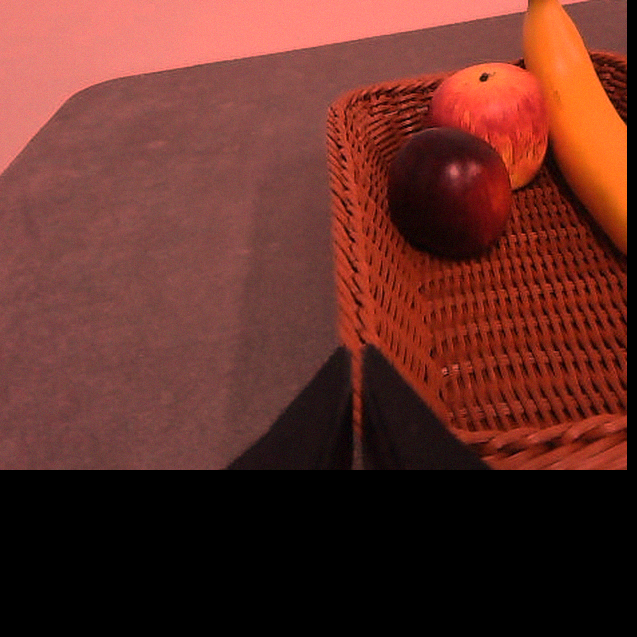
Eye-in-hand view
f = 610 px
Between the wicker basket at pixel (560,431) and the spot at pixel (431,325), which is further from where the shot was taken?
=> That would be the spot at pixel (431,325).
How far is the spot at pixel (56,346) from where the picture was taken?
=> About 0.34 m from the camera.
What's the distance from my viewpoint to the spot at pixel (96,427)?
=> It's 0.28 m away.
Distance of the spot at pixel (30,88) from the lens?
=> Estimated at 0.72 m.
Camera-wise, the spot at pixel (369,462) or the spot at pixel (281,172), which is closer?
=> Should be the spot at pixel (369,462).
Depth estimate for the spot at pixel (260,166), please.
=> 0.47 m.
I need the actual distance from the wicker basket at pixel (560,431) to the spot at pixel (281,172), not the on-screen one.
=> About 0.31 m, straight-line.
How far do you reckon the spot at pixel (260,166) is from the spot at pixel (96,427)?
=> 0.24 m or so.
